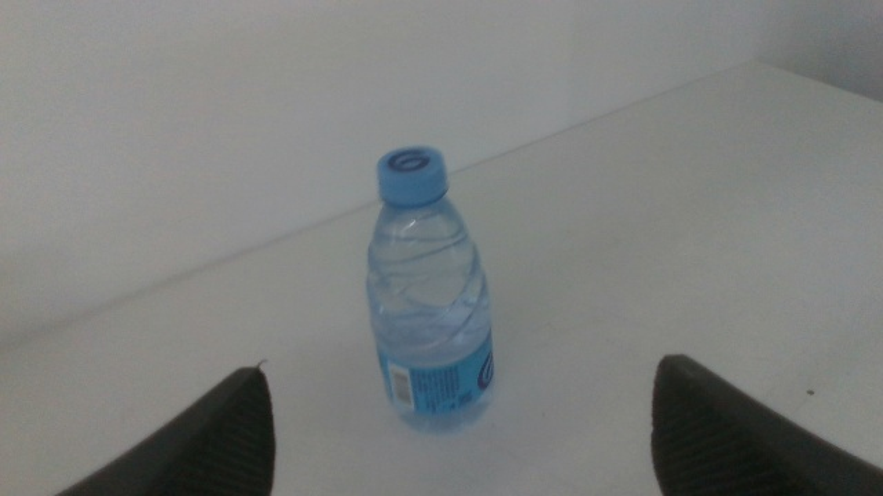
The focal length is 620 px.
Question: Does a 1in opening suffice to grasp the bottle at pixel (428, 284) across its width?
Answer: Nope

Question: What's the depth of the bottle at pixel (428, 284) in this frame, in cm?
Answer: 29.9cm

